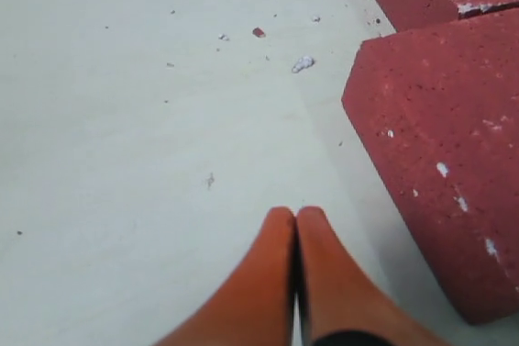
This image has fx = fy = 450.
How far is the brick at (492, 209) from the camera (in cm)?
19.3
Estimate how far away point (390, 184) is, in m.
0.208
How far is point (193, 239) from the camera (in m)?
0.189
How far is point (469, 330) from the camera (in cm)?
18.3
